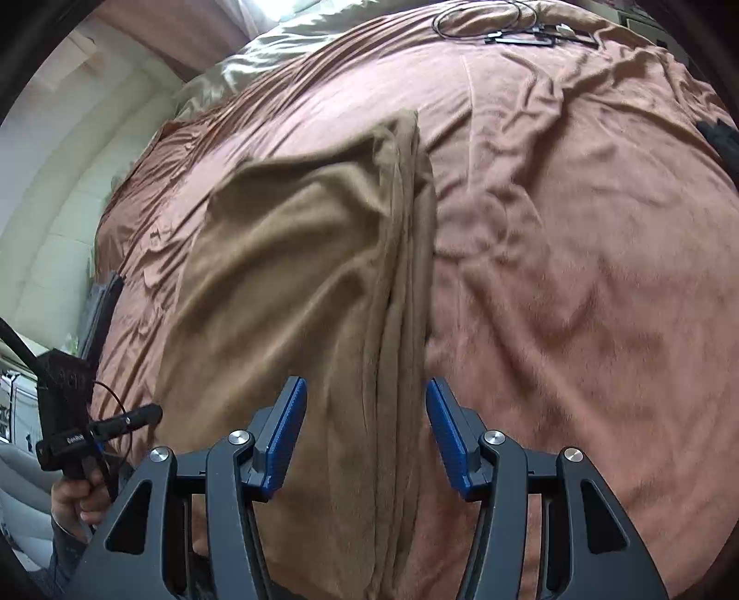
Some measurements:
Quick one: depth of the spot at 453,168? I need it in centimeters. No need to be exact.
About 19 centimeters.
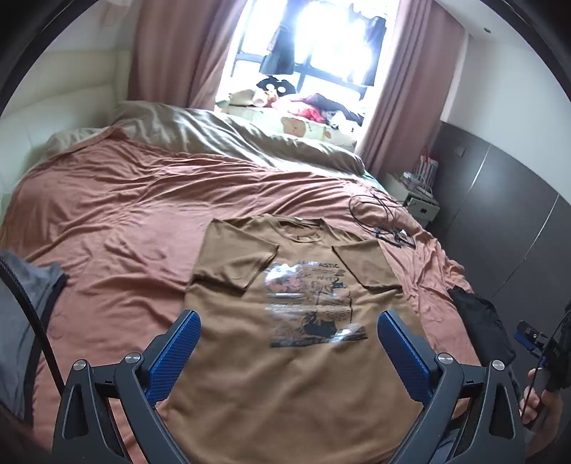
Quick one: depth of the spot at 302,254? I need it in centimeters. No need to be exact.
About 56 centimeters.
